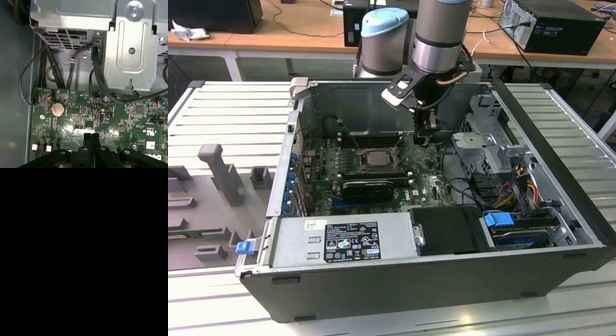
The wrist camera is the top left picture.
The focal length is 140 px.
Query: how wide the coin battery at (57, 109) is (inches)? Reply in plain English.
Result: To fit around the coin battery at (57, 109), the fingers should spread 0.8 inches.
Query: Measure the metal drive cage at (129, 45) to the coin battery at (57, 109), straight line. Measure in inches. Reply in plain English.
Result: The real-world distance between the metal drive cage at (129, 45) and the coin battery at (57, 109) is approximately 5.3 inches.
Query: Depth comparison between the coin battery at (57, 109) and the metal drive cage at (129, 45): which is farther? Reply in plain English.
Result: Of the coin battery at (57, 109) and the metal drive cage at (129, 45), the one farther from the camera is the coin battery.
